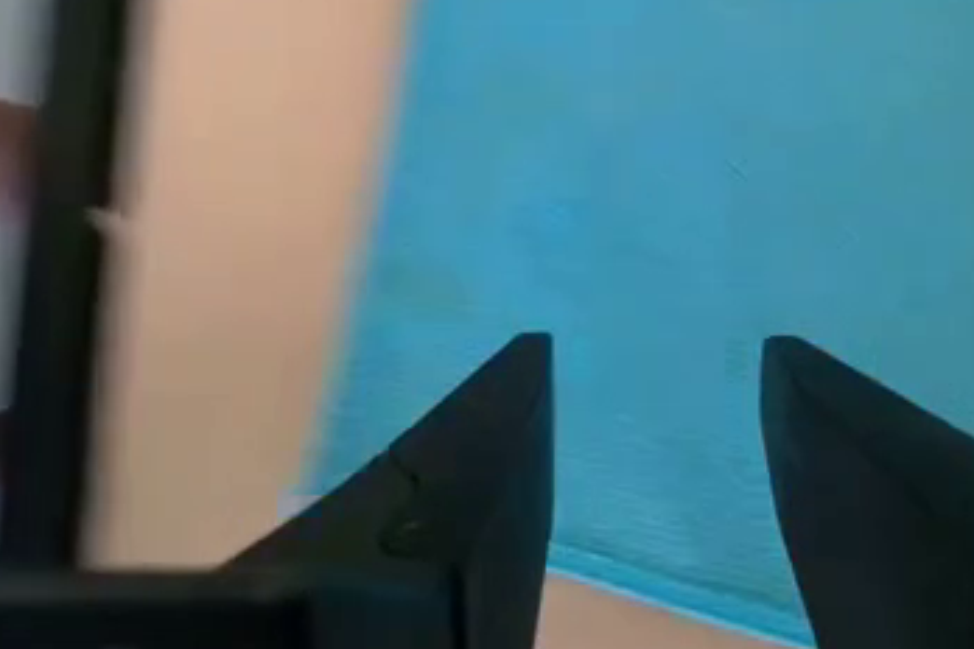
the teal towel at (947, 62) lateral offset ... right 5 cm
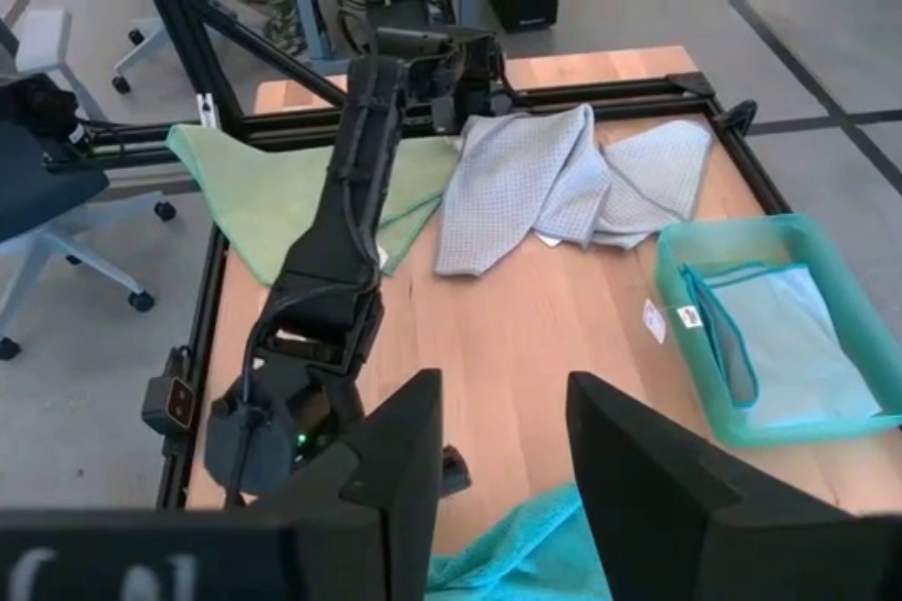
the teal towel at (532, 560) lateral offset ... right 6 cm
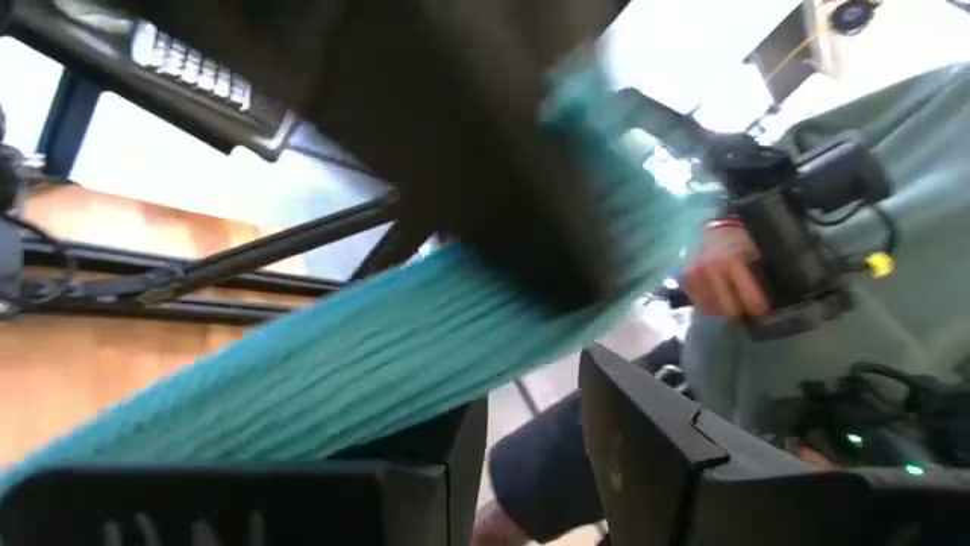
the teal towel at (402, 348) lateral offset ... left 2 cm
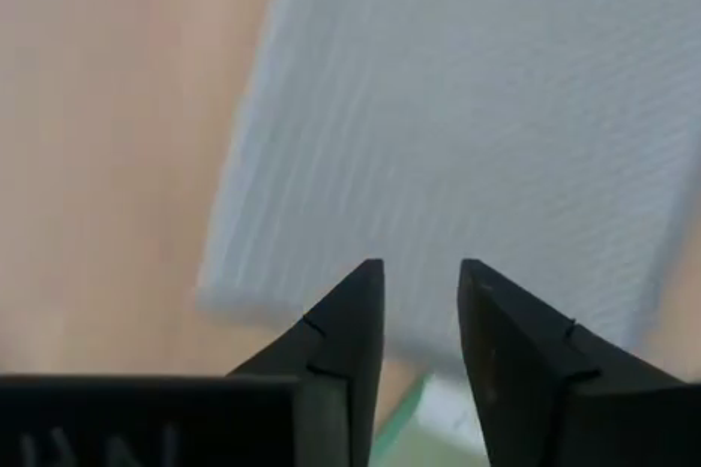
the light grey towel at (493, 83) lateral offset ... right 3 cm
